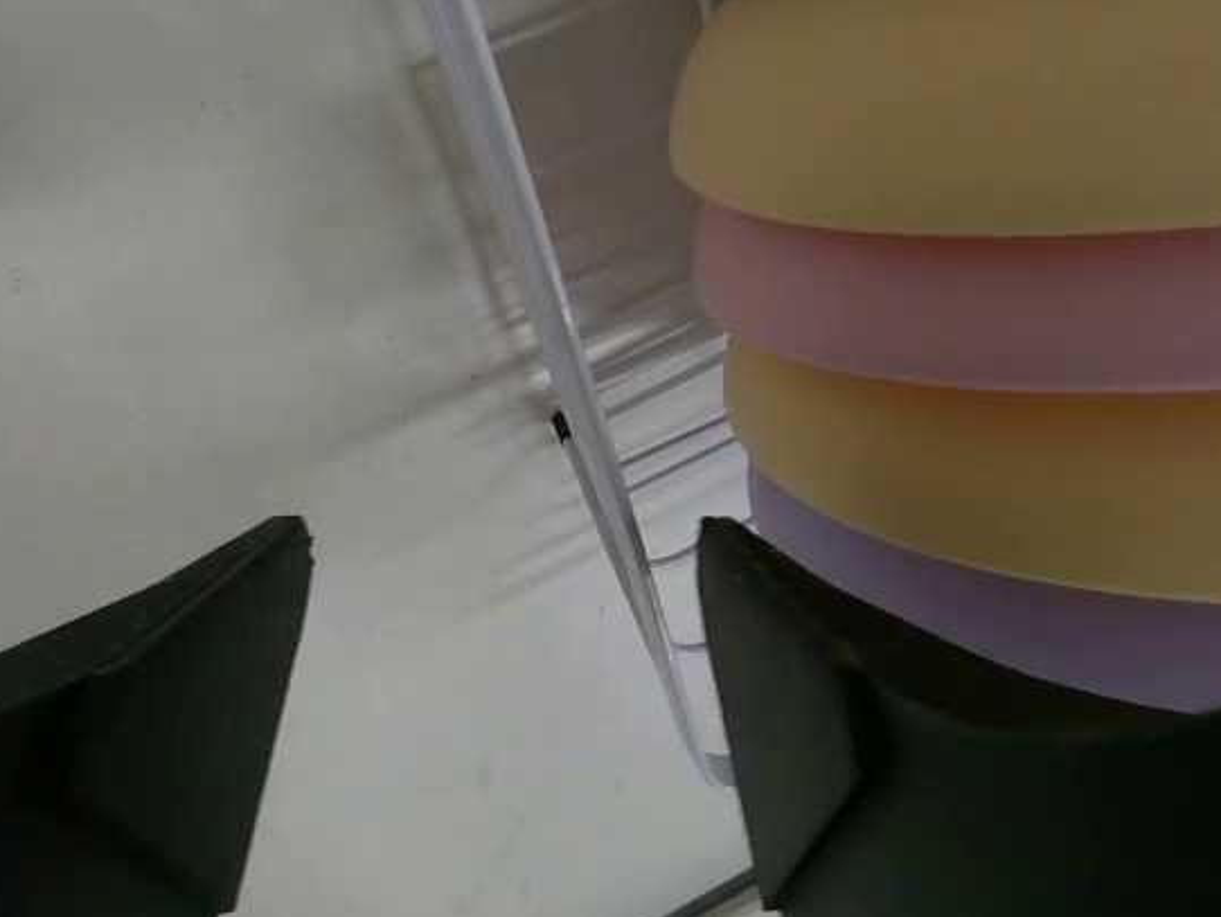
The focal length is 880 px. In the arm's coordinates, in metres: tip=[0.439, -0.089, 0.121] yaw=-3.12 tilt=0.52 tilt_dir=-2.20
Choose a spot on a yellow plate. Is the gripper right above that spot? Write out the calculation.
Yellow plate: pixel (1003, 64)
Spot straight below the gripper: (382, 332)
Error right in the picture ≈ 0.052 m
Error up in the picture ≈ 0.075 m
Picture right, in the arm's axes = (cos(yaw), sin(yaw)) = (cos(-3.12), sin(-3.12)) = (-1.000, -0.022)
Picture up, in the arm's axes = (-sin(yaw), cos(yaw)) = (0.022, -1.000)
Move = error right × picture right + error up × picture up = 0.052 × (-1.000, -0.022) + 0.075 × (0.022, -1.000) = (-0.050, -0.076) m
New position = tip + move = (0.439, -0.089) + (-0.050, -0.076) = (0.389, -0.165) m
Distance to move = √((-0.050)² + (-0.076)²) = 0.091 m
Lined up (within 0.02 m)? 0.091 ≥ 0.02, so no
